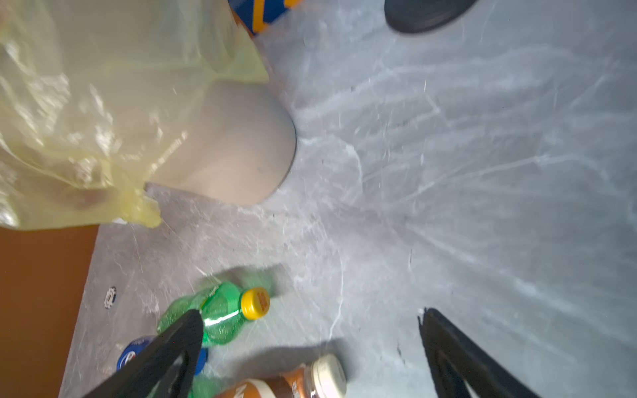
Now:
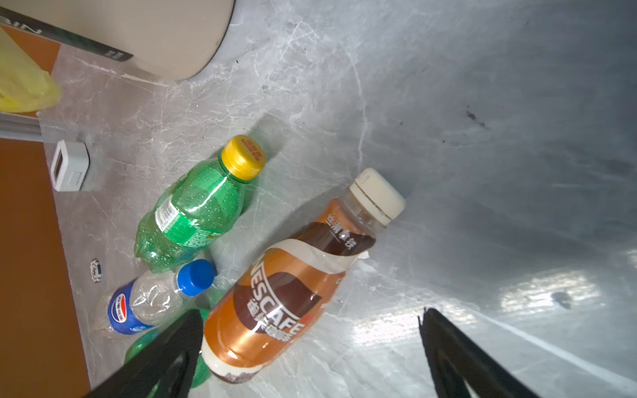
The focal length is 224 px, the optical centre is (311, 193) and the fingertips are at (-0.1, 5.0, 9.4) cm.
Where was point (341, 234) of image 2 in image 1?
out of view
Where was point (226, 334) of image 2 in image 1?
out of view
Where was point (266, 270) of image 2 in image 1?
[244, 396]
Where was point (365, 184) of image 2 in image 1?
[321, 373]
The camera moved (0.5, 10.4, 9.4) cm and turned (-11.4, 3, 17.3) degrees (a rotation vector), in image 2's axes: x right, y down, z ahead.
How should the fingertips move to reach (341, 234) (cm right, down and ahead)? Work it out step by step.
Same point in image 1: out of view, so can't triangulate
Estimated depth ≈ 12.9 cm
Right of the camera = (x - centre x) × depth / focal length = (341 - 311) × 12.9 / 224 = 1.7 cm
Down from the camera = (y - centre y) × depth / focal length = (234 - 193) × 12.9 / 224 = 2.4 cm
Offset = (right, down, depth) - fingertips = (1.7, 2.4, 12.9) - (-0.1, 5.0, 9.4) = (1.8, -2.6, 3.5) cm
Between the fingers? no
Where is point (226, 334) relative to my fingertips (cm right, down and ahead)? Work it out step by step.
Same point in image 1: out of view, so can't triangulate
Estimated depth ≈ 14.4 cm
Right of the camera ≈ -5.4 cm
Down from the camera ≈ 8.6 cm
Offset = (right, down, depth) - fingertips = (-5.4, 8.6, 14.4) - (-0.1, 5.0, 9.4) = (-5.3, 3.6, 5.0) cm
Between the fingers? no
